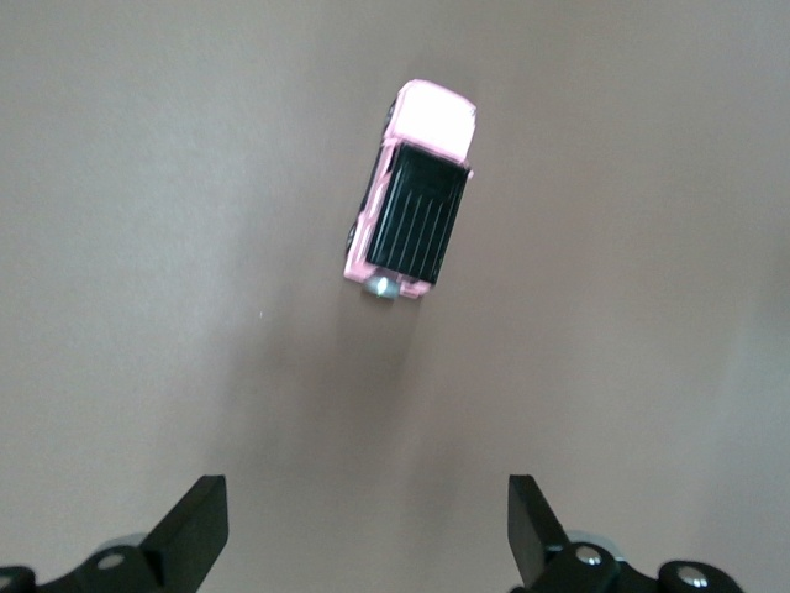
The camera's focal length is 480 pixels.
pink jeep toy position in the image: x=414, y=190
